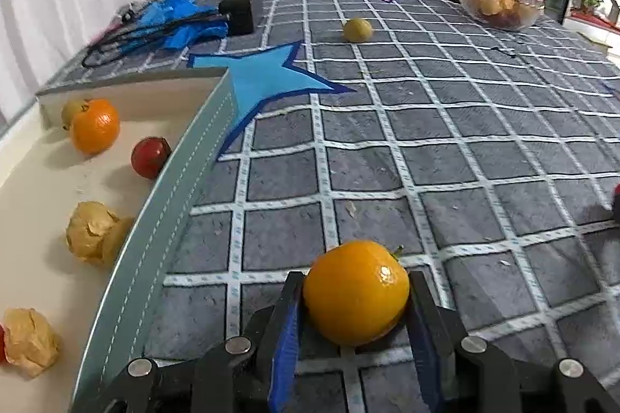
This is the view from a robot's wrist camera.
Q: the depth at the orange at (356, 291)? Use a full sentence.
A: The orange at (356, 291) has a depth from the camera of 9.6 cm.
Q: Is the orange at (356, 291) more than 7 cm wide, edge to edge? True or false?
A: false
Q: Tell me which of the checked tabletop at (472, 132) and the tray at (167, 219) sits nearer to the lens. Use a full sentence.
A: From the camera's viewpoint, the closer of the checked tabletop at (472, 132) and the tray at (167, 219) is the tray.
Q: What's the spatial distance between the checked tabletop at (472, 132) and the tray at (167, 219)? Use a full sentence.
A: The distance of the checked tabletop at (472, 132) from the tray at (167, 219) is about 18.0 cm.
